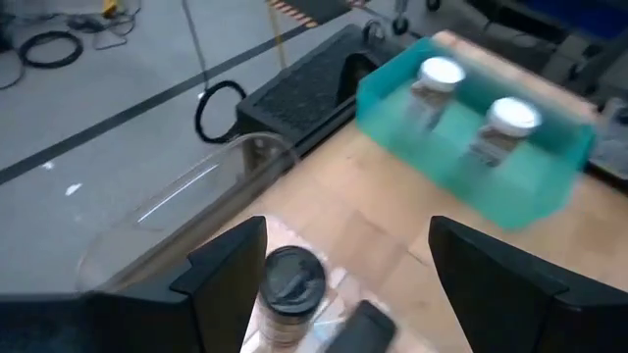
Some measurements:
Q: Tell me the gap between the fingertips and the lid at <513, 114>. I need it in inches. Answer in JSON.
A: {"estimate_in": 11.5}
